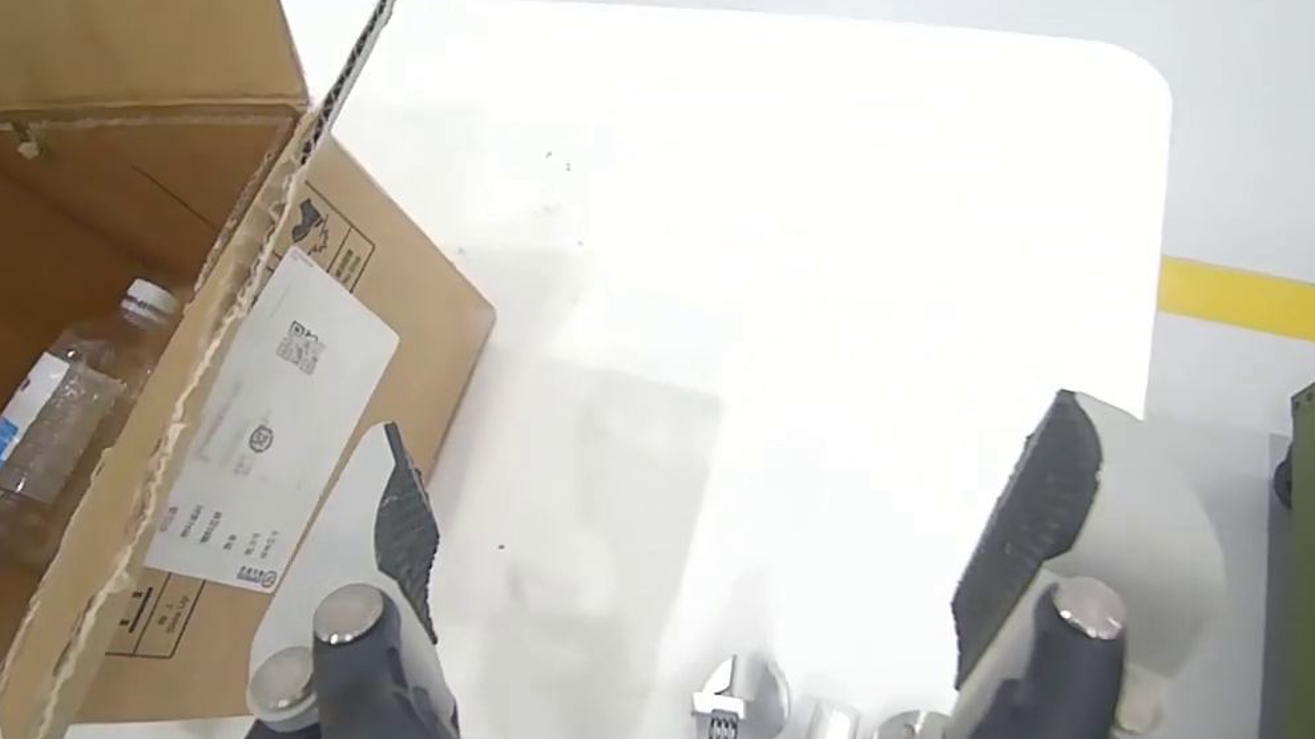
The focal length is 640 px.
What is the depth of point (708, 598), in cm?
30.3
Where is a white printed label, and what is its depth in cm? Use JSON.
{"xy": [309, 355], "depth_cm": 25.9}
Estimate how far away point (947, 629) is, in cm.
27.8
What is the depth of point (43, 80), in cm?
27.5
